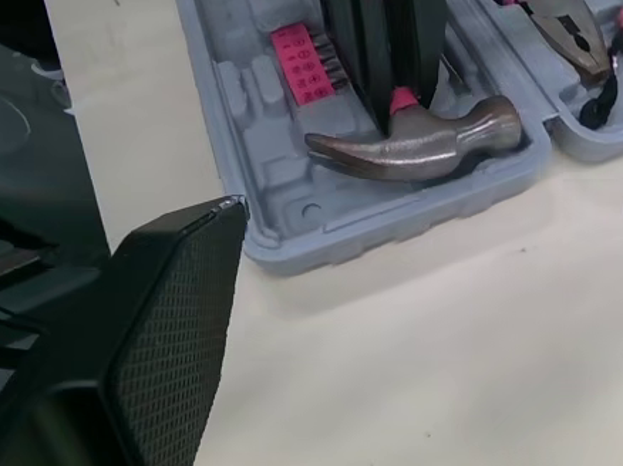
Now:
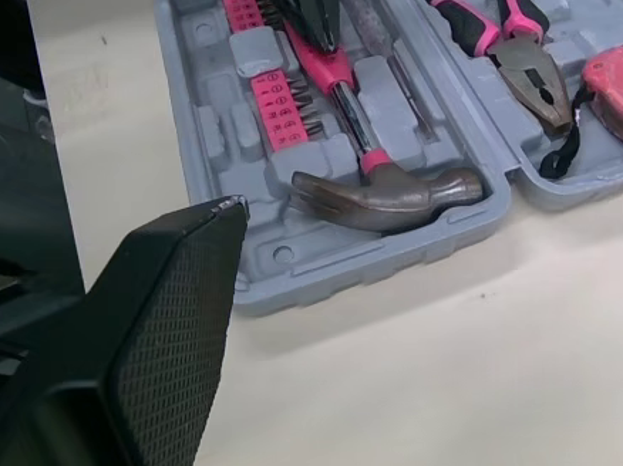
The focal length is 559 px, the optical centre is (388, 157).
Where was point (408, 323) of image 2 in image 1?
[447, 278]
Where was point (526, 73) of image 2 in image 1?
[560, 20]
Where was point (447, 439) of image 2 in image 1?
[492, 395]
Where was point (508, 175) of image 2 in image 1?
[546, 124]
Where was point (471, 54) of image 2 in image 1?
[500, 2]
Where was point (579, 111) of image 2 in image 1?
[616, 59]
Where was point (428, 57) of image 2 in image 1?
[456, 6]
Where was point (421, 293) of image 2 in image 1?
[459, 248]
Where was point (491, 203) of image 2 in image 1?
[530, 153]
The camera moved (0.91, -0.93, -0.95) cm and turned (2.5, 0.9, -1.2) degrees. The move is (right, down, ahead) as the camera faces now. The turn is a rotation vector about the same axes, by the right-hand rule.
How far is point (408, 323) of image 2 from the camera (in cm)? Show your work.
Match in image 1: (447, 278)
Lens distortion: small
Corrected for the turn = (447, 278) rotated by (-2.5, -0.9, 1.2) degrees = (436, 305)
Disparity in x = 436 − 408 = 28 px
Pixels from centre = 436 − 388 = 48 px
Depth = (focal length × move right − pixels from centre × move ahead) ÷ disparity = (559 × 0.91 − 48 × (-0.95)) ÷ 28 = (508.69 − (-45.6)) ÷ 28 = 554.29 ÷ 28 = 19.8 cm
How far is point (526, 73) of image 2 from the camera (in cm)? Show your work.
Match in image 1: (560, 20)
Lens distortion: small
Corrected for the turn = (560, 20) rotated by (-2.5, -0.9, 1.2) degrees = (551, 50)
Disparity in x = 551 − 526 = 25 px
Pixels from centre = 551 − 388 = 163 px
Depth = (focal length × move right − pixels from centre × move ahead) ÷ disparity = (559 × 0.91 − 163 × (-0.95)) ÷ 25 = (508.69 − (-154.85)) ÷ 25 = 663.54 ÷ 25 = 26.5 cm
